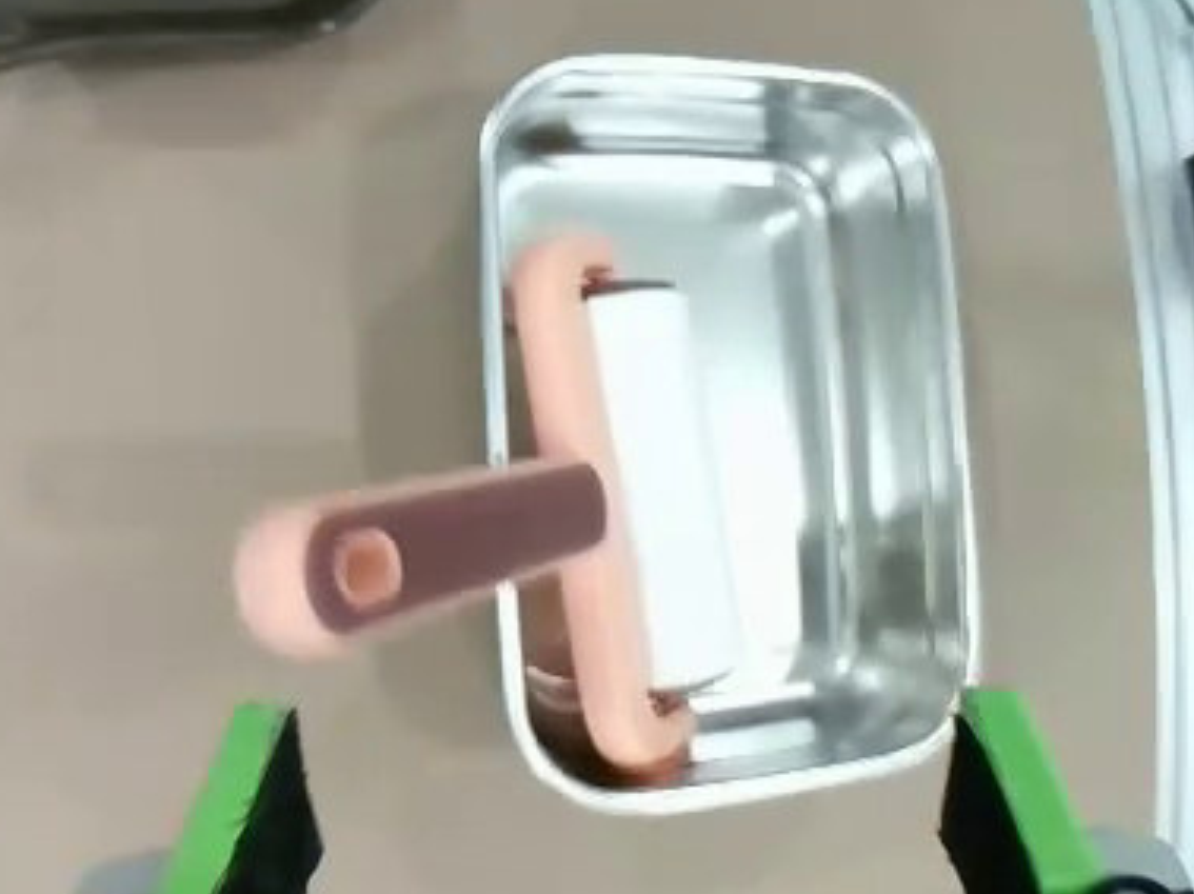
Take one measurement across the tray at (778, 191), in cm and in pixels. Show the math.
True size ≈ 18.6 cm
Opposite edges: (702, 62), (751, 797)
Apparent size = sqrt((751 - 702)^2 + (797 - 62)^2) = 737 px
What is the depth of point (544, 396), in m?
0.268
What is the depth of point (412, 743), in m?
0.308
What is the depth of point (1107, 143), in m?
0.390
